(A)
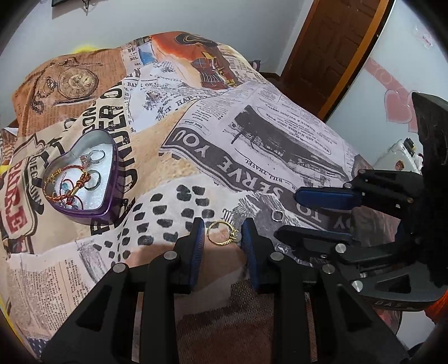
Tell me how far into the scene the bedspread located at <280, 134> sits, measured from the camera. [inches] 9 inches
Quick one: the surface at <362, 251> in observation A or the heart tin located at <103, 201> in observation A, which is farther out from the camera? the heart tin located at <103, 201> in observation A
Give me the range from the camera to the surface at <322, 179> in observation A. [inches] 7 inches
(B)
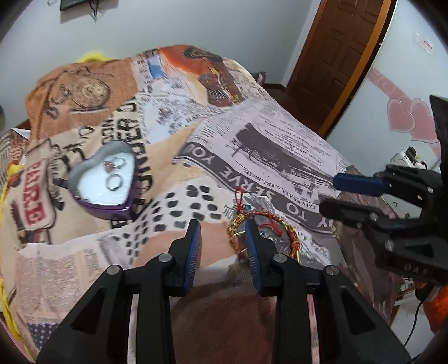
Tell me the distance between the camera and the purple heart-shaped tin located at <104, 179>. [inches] 7 inches
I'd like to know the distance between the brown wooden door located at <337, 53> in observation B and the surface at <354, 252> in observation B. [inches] 76 inches
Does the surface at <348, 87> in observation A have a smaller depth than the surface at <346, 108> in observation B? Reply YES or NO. YES
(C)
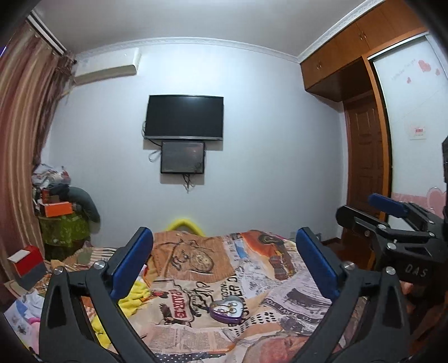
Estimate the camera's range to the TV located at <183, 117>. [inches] 58 inches
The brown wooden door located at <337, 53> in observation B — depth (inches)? 44 inches
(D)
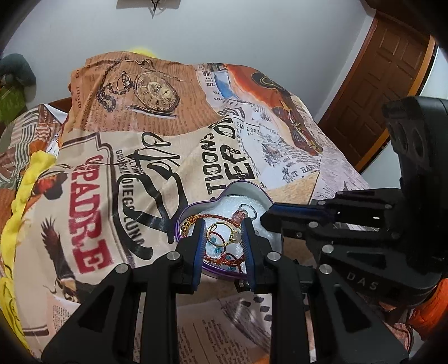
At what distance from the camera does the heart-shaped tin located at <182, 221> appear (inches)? 6 inches
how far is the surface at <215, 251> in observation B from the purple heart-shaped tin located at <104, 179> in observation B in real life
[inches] 6 inches
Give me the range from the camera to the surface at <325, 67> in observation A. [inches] 49 inches
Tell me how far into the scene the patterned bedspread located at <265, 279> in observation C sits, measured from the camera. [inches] 22 inches
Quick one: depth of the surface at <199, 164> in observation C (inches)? 59 inches
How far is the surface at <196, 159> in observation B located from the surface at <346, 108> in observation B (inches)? 47 inches
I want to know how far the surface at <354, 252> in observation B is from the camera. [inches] 6 inches
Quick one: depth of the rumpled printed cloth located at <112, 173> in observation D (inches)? 6 inches
